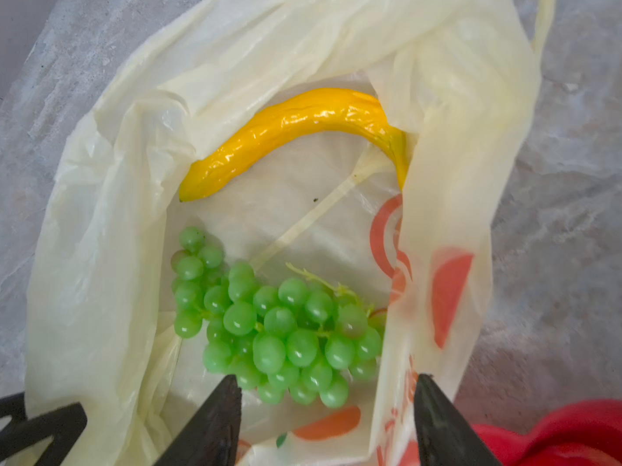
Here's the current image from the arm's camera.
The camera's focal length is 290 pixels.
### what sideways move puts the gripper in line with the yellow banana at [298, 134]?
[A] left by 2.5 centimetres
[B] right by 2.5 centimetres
[A]

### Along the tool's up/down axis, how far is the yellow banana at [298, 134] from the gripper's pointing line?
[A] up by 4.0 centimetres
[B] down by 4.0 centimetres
[A]

